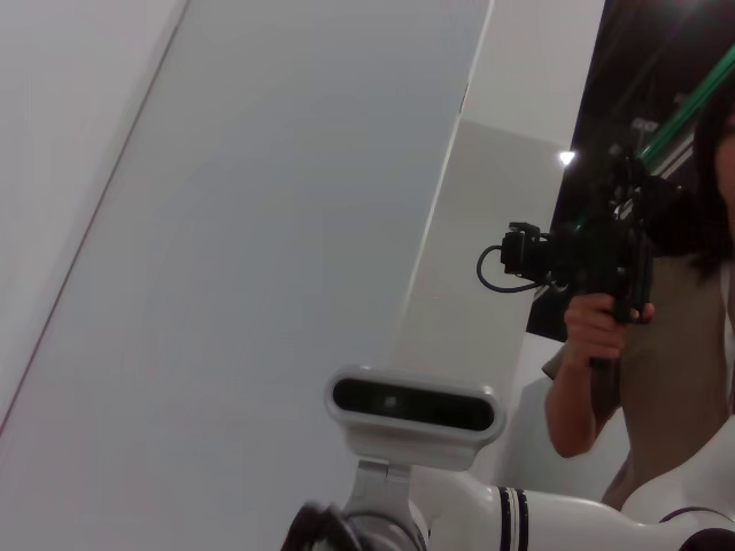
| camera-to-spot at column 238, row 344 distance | 79.0 centimetres |
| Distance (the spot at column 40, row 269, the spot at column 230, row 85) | 31.5 centimetres |
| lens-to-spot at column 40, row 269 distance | 74.8 centimetres |
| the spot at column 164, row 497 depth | 74.5 centimetres |
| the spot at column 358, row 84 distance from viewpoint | 87.6 centimetres |
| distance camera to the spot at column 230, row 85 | 87.1 centimetres |
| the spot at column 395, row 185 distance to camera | 84.5 centimetres |
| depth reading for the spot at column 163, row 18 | 85.2 centimetres |
